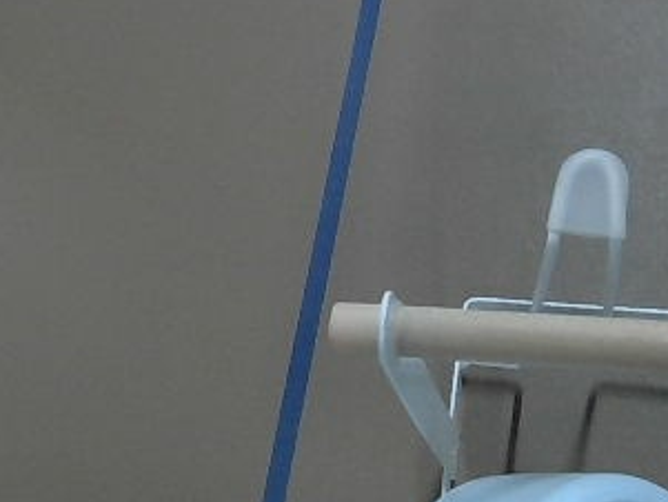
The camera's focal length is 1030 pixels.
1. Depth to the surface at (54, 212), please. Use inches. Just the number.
20.0
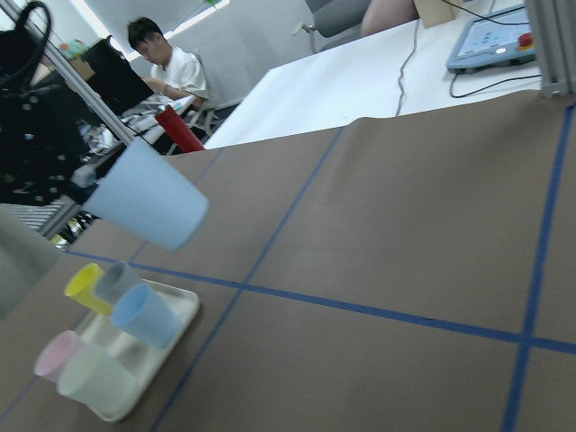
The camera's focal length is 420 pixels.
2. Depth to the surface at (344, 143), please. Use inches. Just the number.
31.5
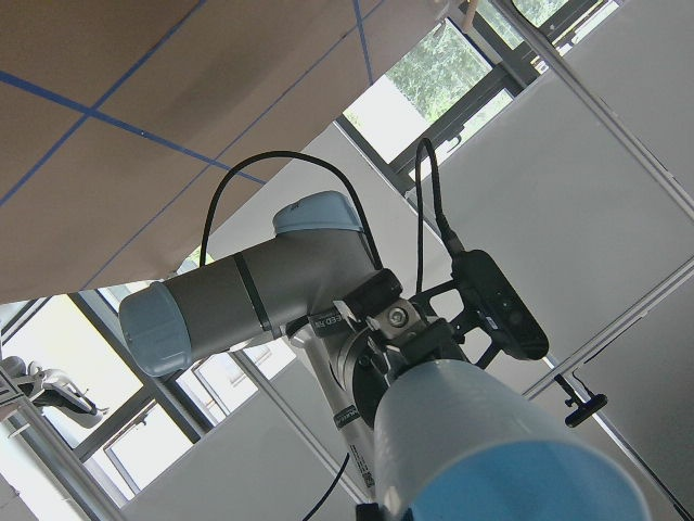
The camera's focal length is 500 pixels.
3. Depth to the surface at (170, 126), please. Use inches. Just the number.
30.7
